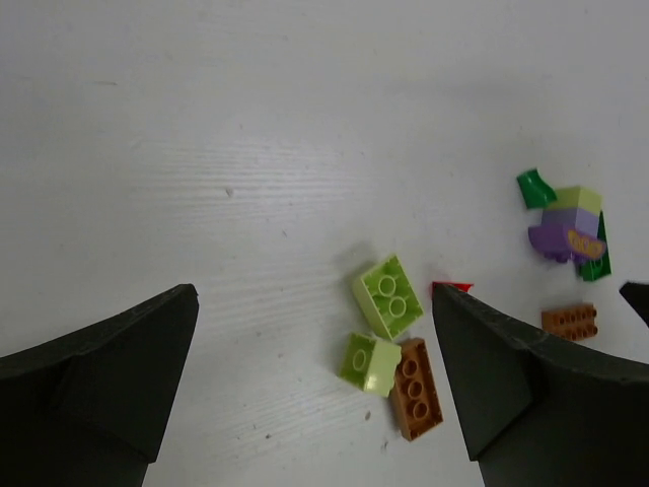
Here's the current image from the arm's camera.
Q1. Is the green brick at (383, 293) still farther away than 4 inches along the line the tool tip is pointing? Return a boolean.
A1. False

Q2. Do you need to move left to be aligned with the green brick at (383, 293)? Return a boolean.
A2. False

